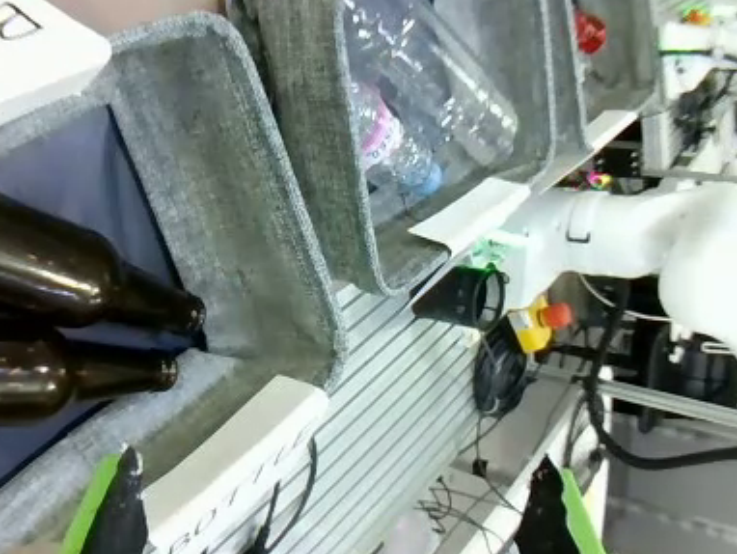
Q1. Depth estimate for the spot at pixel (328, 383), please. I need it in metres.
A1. ~0.398 m.

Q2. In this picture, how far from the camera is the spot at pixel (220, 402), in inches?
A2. ~16.0 in.

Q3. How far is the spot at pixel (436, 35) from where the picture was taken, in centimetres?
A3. ~60.5 cm.

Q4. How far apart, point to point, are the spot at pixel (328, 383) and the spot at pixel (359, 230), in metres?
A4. ~0.105 m.

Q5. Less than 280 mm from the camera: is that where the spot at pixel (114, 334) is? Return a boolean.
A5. False

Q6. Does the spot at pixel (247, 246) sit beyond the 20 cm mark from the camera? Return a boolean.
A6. True

